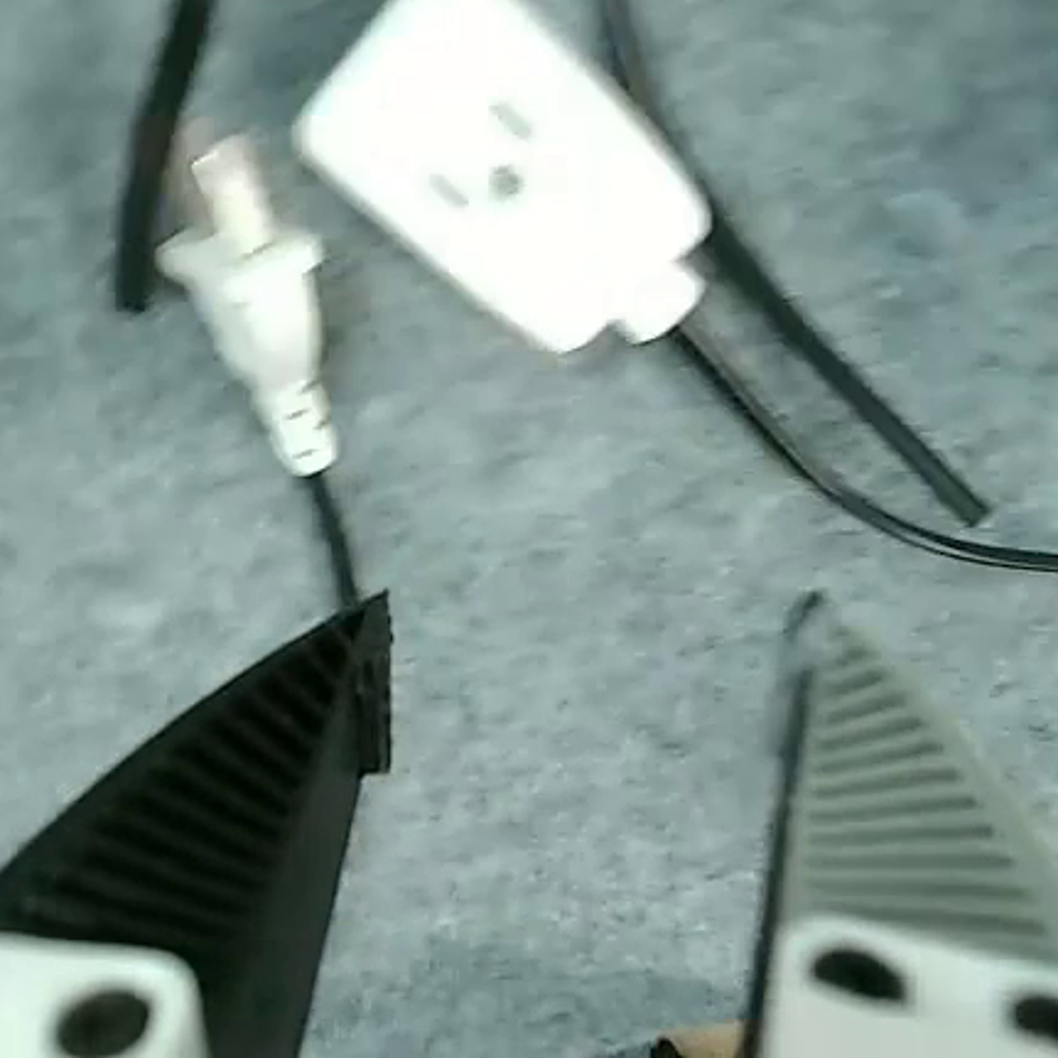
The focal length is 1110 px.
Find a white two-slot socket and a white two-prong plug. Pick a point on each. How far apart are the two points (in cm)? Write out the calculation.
White two-slot socket: pixel (462, 126), depth ≈ 13.7 cm
White two-prong plug: pixel (244, 266), depth ≈ 15.7 cm
Offset in the image plane ≈ 3.4 cm
Depth offset = 15.7 - 13.7 = 2.0 cm
Straight-line distance = √(offset in the image plane² + depth offset²) = √(3.4² + 2.0²) = 3.9 cm
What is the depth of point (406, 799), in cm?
22.3
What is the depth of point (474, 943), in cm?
24.5
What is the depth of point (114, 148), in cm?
15.8
